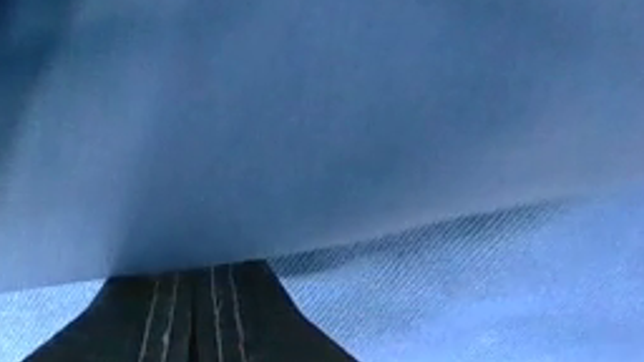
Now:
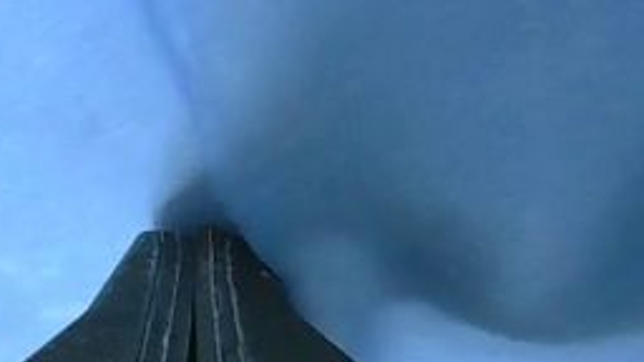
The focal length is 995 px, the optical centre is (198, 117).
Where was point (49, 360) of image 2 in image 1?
on the gripper
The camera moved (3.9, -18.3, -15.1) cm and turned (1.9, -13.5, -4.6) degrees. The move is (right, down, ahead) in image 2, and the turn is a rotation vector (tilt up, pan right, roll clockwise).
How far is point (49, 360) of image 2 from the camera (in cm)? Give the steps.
In image 1: it moves with the camera, so can't triangulate
Depth ≈ 9.1 cm
